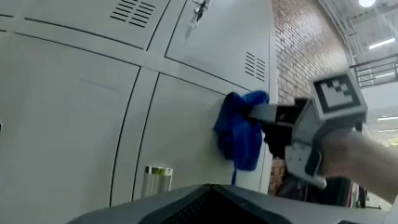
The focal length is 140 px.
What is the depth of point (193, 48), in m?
0.249
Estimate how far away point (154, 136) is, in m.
0.199
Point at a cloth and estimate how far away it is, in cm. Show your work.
Position in the image: (241, 131)
Edge pixels: (233, 165), (244, 94)
Apparent span = √((244 - 233)² + (165 - 94)²) = 72 px
True span ≈ 12.5 cm
Distance from the camera = focal length · true span / apparent span = 140 · 12.5 / 72 = 24.3 cm
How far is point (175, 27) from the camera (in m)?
0.235
